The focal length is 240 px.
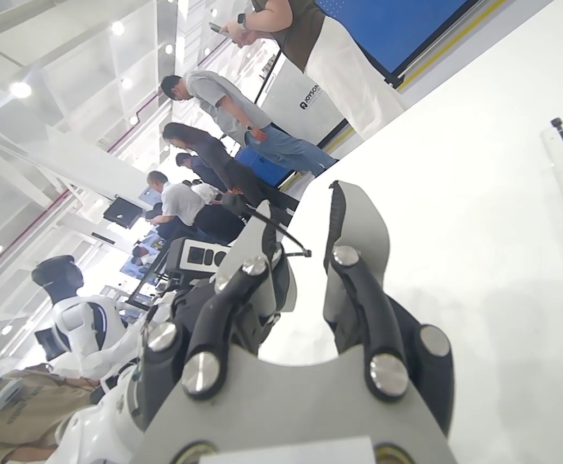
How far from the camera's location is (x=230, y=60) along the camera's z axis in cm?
412.3

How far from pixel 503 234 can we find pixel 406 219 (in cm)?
11.3

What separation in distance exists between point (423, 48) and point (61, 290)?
109.74 inches

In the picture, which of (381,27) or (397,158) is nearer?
(397,158)

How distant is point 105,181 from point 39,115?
1.078 metres

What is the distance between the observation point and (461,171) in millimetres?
232

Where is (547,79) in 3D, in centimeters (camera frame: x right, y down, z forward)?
(25.9, -14.9, 18.0)

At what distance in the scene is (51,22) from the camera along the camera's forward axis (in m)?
2.729

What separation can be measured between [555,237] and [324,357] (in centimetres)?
26.3

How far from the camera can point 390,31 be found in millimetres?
1626

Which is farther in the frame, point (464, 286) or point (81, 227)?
point (81, 227)

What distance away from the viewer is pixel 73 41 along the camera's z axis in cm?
283.9

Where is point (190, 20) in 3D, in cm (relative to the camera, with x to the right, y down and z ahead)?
(-159.3, -377.1, 410.3)

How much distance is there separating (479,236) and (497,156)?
88 mm

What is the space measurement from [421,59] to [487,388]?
2.433m

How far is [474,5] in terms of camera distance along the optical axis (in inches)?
50.87

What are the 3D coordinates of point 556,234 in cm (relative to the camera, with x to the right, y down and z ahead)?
(19.1, 0.2, 14.1)

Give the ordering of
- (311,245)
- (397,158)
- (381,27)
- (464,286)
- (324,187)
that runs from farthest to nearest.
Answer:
(381,27) → (324,187) → (311,245) → (397,158) → (464,286)

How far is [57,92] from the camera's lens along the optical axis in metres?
3.365

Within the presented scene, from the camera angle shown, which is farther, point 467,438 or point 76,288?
point 76,288

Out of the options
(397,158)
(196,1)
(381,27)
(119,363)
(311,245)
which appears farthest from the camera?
(196,1)

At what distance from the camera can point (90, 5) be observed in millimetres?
2897

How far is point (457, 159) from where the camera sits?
0.243 metres
